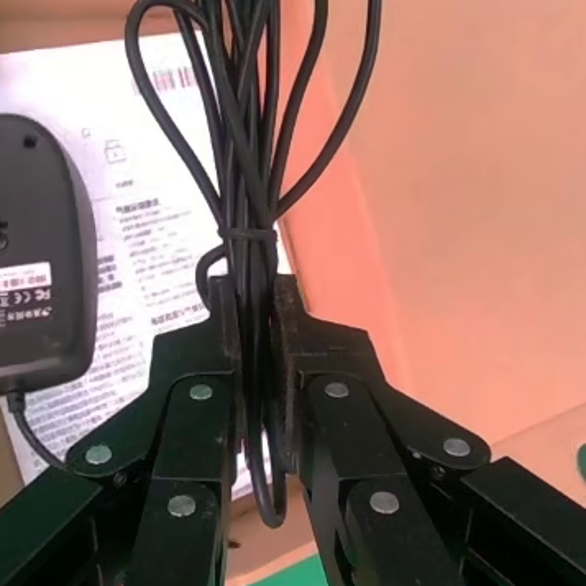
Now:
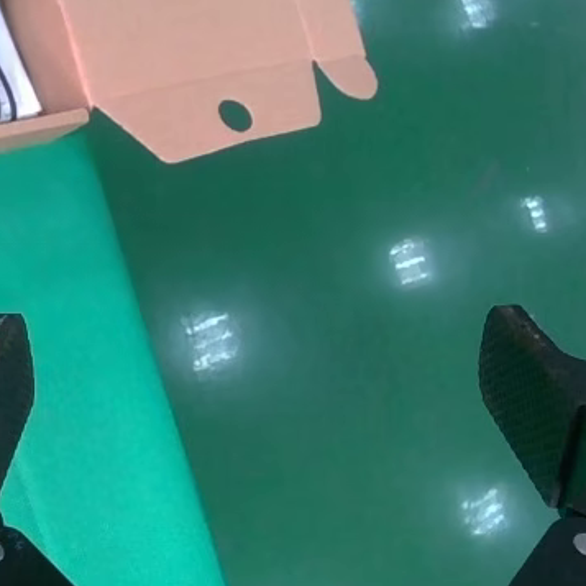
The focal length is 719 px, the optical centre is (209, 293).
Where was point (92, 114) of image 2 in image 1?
hidden
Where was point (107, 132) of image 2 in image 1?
hidden
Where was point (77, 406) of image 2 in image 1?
out of view
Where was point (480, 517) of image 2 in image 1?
out of view
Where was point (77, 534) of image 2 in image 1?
out of view
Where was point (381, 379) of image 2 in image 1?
out of view
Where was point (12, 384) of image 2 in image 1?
on the gripper
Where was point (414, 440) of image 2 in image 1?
out of view
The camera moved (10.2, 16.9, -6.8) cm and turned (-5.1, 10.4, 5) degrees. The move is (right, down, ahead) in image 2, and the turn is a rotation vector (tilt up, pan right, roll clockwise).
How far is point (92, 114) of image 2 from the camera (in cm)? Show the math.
Same point in image 1: hidden, so can't triangulate
Depth ~ 39.7 cm
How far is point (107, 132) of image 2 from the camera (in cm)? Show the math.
Same point in image 1: hidden, so can't triangulate
Depth ~ 43.8 cm
